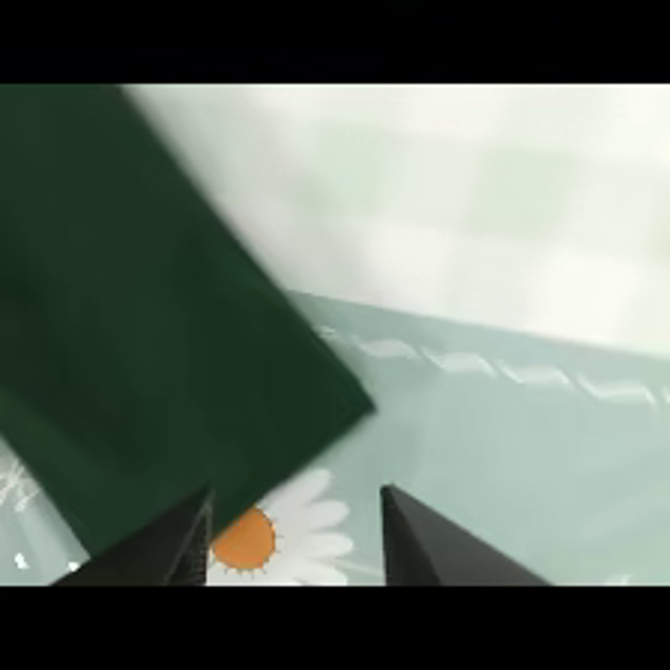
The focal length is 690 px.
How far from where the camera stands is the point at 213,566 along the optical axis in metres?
0.391

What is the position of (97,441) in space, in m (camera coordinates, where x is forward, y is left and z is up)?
(0.388, 0.110, -0.039)

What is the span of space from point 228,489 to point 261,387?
0.061 meters

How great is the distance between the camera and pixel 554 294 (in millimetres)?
308

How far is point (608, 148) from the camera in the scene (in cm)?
29.0

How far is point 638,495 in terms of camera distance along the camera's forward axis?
31.3 centimetres

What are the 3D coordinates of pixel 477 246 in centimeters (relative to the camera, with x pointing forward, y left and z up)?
(31.5, -8.5, 5.8)

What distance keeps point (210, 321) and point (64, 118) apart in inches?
5.11

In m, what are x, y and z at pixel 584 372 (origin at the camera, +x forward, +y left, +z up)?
(0.311, -0.133, 0.000)

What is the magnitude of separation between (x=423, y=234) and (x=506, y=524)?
146mm

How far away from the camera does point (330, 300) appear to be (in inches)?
13.41

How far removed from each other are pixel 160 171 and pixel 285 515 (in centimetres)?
19.2

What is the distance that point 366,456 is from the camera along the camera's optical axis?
0.349m

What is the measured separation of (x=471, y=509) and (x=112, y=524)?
203 mm

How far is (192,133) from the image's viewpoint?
1.129 feet

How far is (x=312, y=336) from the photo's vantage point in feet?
1.137

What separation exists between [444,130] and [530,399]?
130mm

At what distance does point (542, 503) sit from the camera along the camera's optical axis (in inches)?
12.87
